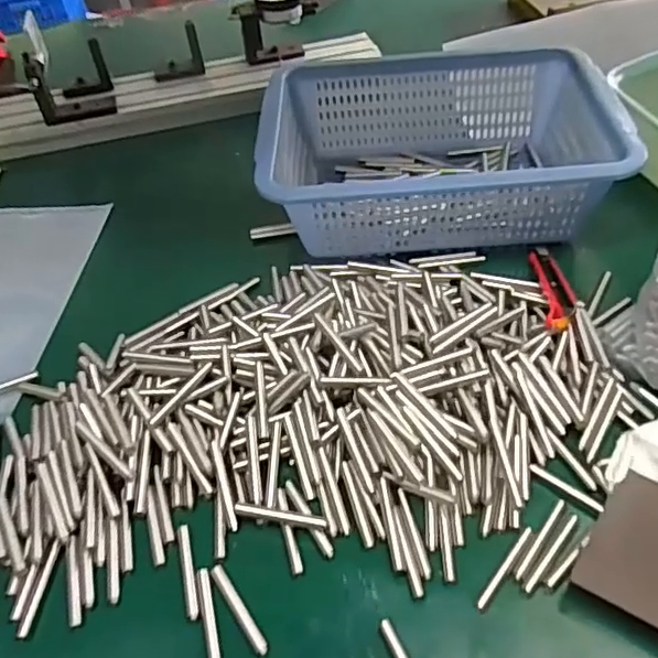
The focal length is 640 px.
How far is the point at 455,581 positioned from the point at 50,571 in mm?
244

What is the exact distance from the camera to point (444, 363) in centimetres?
44.3

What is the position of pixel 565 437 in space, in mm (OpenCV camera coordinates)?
(157, 72, 418)

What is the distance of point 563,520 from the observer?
0.381 meters

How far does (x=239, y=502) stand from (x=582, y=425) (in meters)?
0.229

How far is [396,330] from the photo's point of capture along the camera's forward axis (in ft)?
1.501

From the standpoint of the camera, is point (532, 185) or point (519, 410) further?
point (532, 185)

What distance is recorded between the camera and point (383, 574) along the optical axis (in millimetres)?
371

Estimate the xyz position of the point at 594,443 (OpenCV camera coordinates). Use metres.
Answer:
(0.176, 0.076, 0.416)

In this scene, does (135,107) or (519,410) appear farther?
(135,107)

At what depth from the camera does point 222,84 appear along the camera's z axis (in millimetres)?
815

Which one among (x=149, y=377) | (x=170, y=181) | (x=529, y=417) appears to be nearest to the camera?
(x=529, y=417)

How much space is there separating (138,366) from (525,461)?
28.7 centimetres

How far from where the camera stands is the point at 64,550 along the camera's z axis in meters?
0.400

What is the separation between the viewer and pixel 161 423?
439mm

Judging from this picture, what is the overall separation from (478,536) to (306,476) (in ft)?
0.373

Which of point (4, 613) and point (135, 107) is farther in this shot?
point (135, 107)

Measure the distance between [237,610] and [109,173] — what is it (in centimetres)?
53.4

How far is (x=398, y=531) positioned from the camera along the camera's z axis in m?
0.383

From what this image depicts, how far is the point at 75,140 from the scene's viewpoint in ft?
2.509

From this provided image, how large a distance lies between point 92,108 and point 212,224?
23.3cm

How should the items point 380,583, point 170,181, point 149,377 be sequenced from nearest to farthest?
point 380,583
point 149,377
point 170,181

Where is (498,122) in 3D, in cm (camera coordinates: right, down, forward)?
(18.4, -22.2, 68.7)
